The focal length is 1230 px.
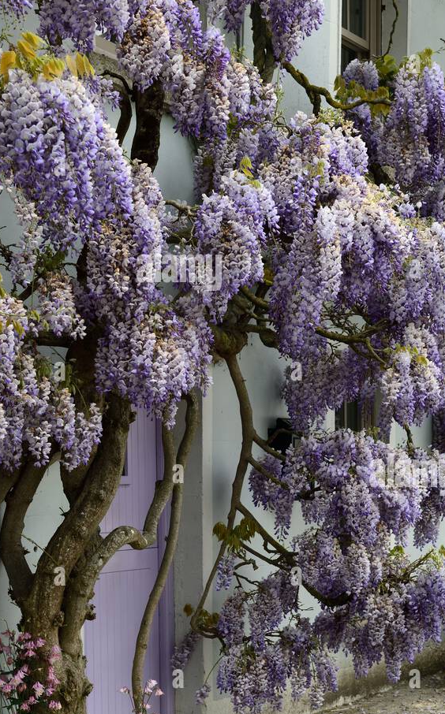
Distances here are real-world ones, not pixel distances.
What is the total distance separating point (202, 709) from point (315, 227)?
299cm

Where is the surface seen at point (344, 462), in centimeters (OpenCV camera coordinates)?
(64, 55, 653)

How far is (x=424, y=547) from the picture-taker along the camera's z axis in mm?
9844

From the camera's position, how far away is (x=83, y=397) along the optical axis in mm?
5080

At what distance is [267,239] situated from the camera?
575 cm

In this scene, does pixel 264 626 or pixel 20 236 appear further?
pixel 264 626

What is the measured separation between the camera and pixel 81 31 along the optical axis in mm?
4512

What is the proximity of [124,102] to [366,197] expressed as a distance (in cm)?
124

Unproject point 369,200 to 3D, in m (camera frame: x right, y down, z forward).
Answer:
(0.70, -0.74, 5.81)

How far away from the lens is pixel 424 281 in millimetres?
6111

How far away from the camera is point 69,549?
17.6ft

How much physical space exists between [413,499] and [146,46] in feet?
9.47

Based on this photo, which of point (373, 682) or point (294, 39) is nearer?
point (294, 39)

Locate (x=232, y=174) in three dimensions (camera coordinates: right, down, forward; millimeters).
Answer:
(44, -803, 5367)

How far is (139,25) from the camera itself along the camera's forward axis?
5005 millimetres

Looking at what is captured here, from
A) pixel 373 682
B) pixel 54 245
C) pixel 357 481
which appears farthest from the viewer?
pixel 373 682

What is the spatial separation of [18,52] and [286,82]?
4.59 metres

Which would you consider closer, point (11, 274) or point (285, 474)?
point (11, 274)

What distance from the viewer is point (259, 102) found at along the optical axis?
5878mm

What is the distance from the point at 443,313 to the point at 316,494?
1195mm

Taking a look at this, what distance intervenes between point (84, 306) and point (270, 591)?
7.90ft

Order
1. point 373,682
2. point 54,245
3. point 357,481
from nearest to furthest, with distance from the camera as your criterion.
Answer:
point 54,245 → point 357,481 → point 373,682

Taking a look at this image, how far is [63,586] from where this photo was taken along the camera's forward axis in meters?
5.36
